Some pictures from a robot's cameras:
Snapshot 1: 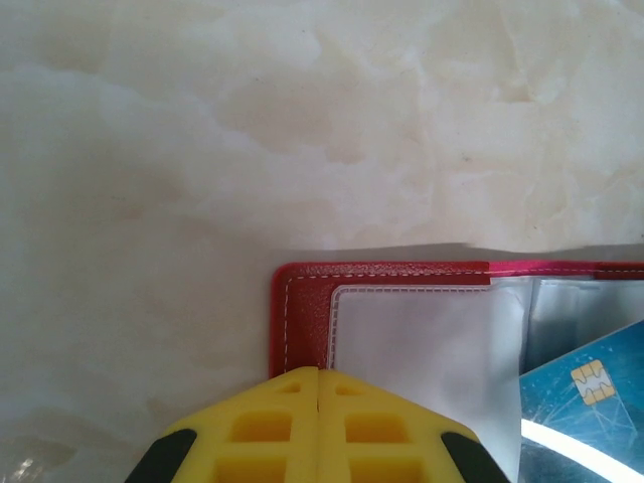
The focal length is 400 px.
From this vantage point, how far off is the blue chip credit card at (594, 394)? about 107 mm
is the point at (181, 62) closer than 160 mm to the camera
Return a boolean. true
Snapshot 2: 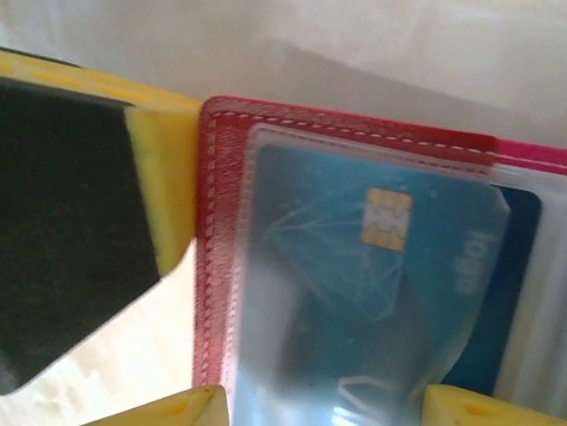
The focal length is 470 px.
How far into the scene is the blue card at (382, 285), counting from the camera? about 93 mm
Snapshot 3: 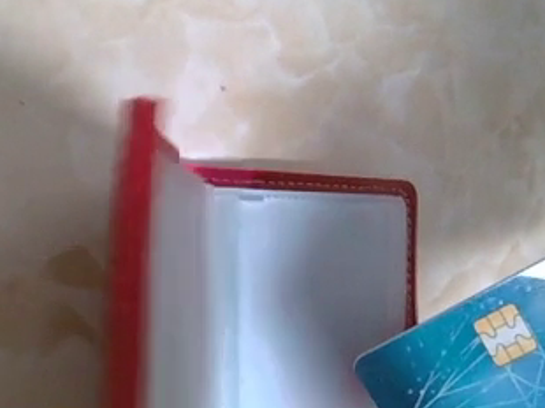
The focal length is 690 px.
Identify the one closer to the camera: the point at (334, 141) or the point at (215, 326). the point at (215, 326)
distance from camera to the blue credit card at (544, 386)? about 142 mm
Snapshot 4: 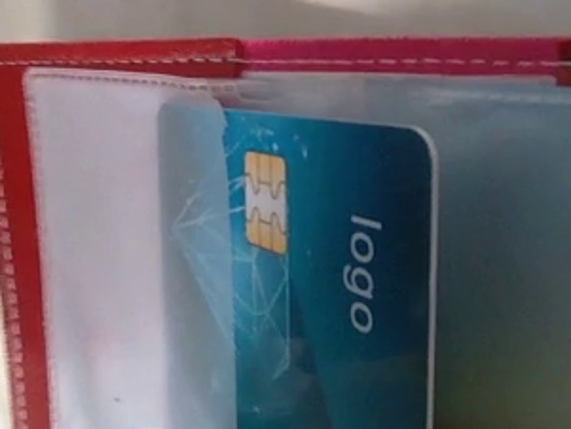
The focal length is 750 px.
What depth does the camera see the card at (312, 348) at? about 79 mm
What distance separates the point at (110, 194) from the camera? about 117 mm
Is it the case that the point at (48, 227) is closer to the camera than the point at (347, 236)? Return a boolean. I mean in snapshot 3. true
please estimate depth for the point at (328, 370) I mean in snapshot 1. about 89 mm
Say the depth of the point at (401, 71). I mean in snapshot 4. about 89 mm
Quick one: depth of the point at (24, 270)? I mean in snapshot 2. about 80 mm
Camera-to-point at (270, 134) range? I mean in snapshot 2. about 100 mm
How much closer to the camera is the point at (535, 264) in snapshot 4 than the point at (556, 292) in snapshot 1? 34 mm
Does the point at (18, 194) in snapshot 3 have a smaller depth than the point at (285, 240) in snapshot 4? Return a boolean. false
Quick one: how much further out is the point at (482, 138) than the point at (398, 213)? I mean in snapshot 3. about 53 mm
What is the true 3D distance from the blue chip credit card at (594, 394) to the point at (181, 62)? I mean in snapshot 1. about 133 mm
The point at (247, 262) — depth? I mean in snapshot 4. about 87 mm
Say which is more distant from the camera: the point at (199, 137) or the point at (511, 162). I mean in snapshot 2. the point at (199, 137)
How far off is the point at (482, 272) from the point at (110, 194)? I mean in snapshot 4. about 59 mm
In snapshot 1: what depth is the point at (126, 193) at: about 81 mm
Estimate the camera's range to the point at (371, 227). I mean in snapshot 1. about 100 mm
